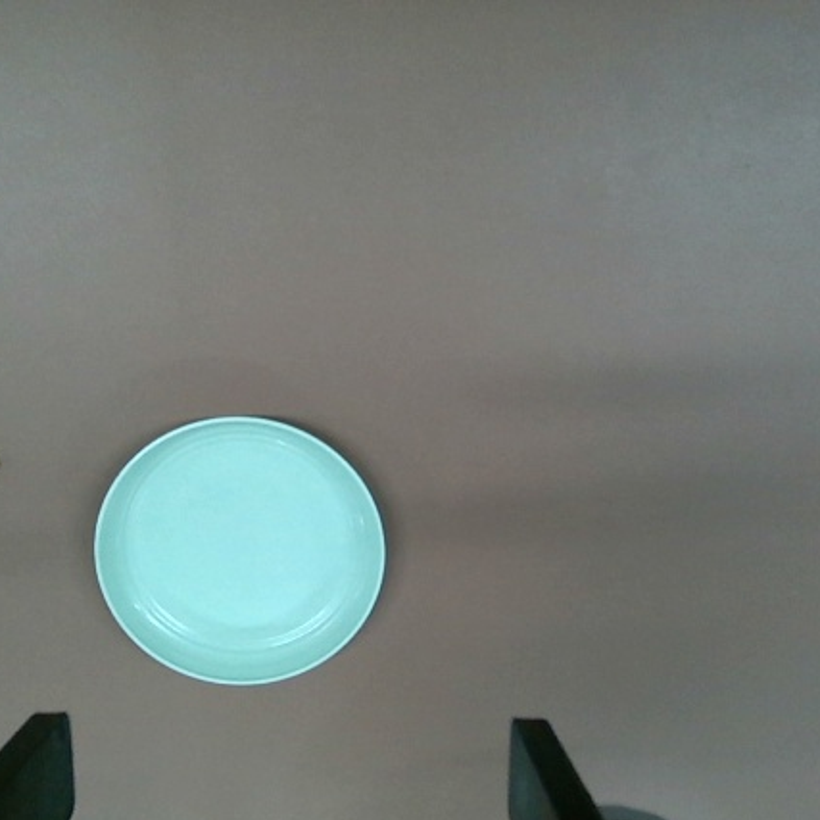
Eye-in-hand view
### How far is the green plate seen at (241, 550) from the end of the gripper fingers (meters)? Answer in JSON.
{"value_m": 0.373}

